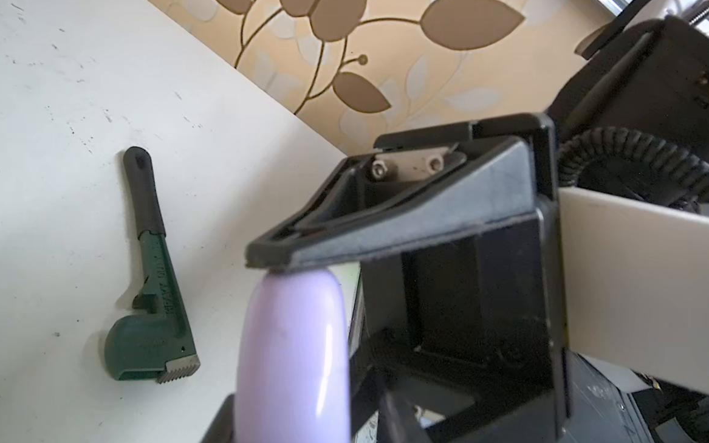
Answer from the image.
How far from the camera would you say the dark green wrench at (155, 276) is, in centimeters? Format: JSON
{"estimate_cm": 31.8}
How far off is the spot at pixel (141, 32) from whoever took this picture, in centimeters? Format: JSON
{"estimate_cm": 54.3}
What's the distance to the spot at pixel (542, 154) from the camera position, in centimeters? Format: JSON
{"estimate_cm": 13.5}
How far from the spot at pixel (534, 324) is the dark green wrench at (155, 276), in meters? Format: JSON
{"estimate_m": 0.285}
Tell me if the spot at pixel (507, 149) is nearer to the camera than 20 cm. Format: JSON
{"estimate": true}
